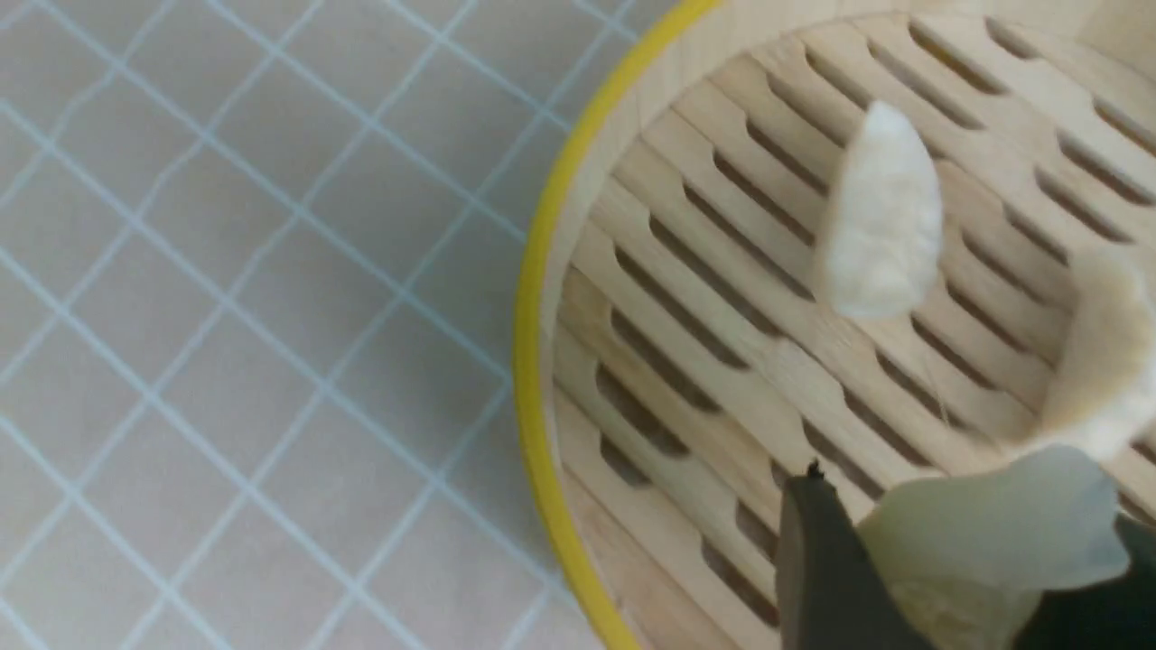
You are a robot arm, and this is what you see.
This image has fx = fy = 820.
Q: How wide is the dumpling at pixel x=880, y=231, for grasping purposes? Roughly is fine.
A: Something like 3 centimeters.
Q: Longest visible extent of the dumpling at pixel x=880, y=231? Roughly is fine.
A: Approximately 6 centimeters.
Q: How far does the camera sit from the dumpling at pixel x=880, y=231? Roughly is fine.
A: Depth: 22 centimeters.
